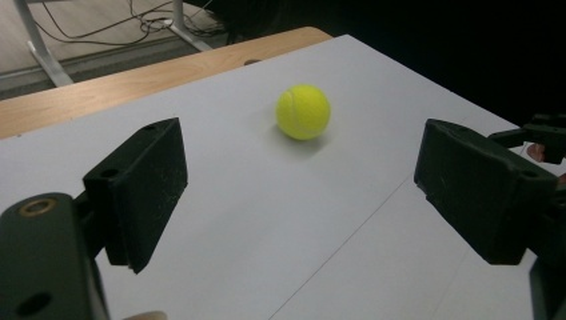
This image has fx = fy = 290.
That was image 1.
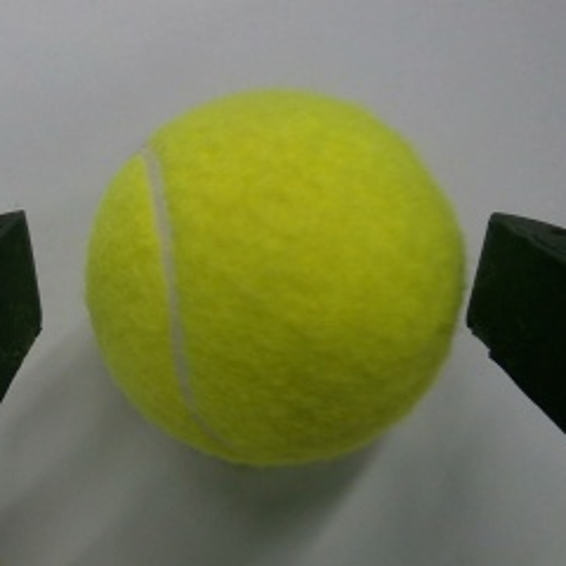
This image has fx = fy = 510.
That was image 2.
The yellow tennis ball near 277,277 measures 0.06 m across.
